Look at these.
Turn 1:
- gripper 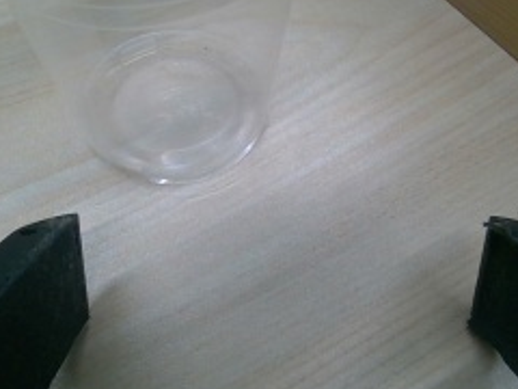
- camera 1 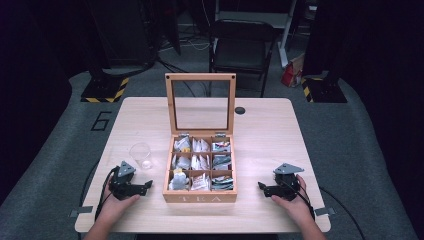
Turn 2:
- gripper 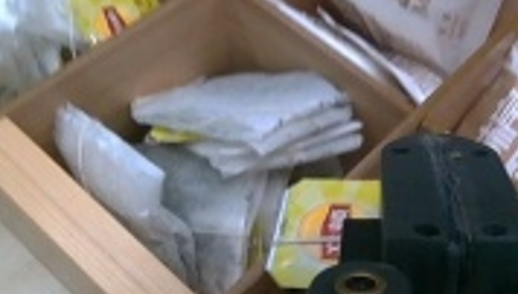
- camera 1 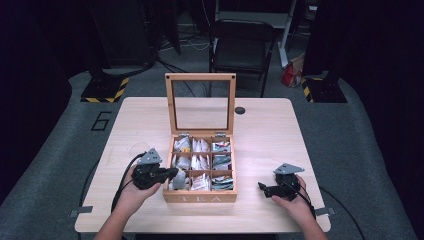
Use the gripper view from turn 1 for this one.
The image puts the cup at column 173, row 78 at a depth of 127 millimeters.
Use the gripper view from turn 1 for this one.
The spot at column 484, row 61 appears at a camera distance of 138 millimeters.
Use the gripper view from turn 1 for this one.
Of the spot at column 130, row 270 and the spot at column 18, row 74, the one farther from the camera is the spot at column 18, row 74.
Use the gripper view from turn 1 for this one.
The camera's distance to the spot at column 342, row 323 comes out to 98 millimeters.
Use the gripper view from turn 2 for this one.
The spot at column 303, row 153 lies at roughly 157 millimeters from the camera.
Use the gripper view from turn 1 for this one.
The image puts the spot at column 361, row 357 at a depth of 95 millimeters.
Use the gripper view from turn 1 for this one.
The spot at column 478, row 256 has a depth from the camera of 107 millimeters.
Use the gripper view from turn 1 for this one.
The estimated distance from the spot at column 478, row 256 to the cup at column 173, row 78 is 88 millimeters.
